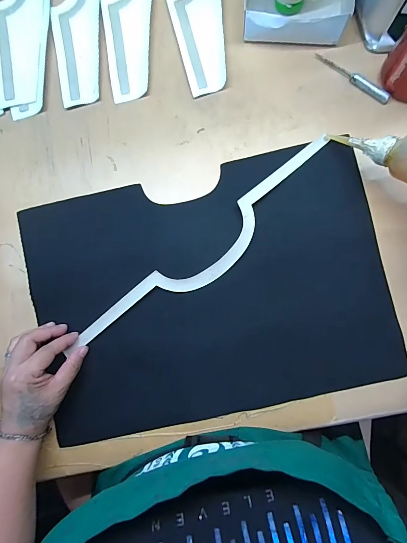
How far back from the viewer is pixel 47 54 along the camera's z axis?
0.420m

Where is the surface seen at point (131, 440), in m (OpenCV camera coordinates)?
(-0.085, 0.197, 0.338)

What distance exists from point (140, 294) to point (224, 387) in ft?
0.491

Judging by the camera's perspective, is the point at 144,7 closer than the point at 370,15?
No

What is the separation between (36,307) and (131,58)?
36.8cm

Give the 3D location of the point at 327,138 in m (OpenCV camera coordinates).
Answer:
(0.160, -0.173, 0.372)

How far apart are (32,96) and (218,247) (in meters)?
0.345

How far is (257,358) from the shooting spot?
344mm

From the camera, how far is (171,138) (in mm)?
390

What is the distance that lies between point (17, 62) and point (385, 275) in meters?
0.583

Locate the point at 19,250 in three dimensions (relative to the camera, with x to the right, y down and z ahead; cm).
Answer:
(-24.4, -2.8, 38.5)

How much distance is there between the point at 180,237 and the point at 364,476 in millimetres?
292

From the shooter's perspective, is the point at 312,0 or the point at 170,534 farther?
the point at 312,0

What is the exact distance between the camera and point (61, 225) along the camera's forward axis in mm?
386

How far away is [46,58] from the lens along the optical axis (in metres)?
0.420

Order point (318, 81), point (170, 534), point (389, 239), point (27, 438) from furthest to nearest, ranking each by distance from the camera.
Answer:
point (318, 81)
point (389, 239)
point (27, 438)
point (170, 534)

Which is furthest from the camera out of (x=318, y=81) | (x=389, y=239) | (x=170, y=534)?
(x=318, y=81)

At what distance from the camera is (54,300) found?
0.373m

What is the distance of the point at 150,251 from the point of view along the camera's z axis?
0.371 m

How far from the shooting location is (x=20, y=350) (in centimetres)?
32.1

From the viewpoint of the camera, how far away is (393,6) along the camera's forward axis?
34.1 cm

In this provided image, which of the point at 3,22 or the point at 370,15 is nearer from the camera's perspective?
the point at 370,15
